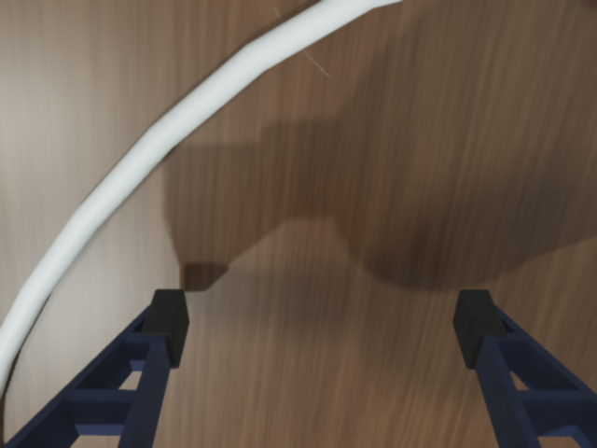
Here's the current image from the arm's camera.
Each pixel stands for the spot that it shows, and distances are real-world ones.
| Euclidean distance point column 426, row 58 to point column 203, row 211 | 0.064 metres. |
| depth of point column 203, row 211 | 0.134 metres. |
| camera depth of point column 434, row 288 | 0.145 metres. |
